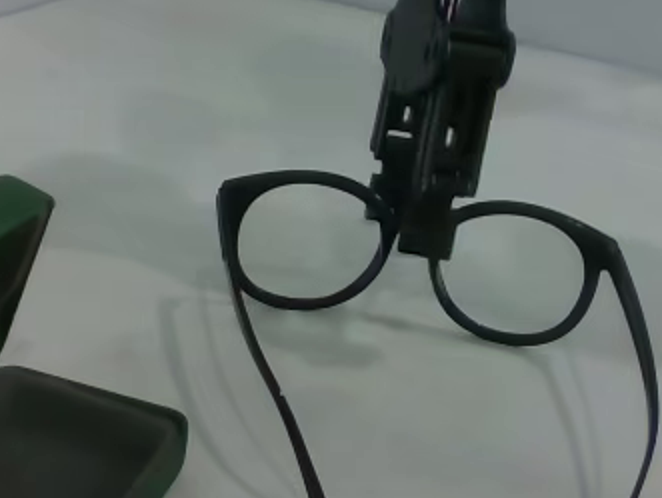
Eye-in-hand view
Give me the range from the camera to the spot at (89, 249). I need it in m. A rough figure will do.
Roughly 0.48 m.
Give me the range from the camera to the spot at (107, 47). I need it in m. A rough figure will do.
Roughly 0.72 m.
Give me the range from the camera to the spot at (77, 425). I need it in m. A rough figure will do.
Roughly 0.34 m.
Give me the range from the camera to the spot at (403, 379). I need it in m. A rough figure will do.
Roughly 0.43 m.
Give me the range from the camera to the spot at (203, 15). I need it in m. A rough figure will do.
Roughly 0.82 m.
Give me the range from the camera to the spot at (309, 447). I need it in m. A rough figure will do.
Roughly 0.38 m.
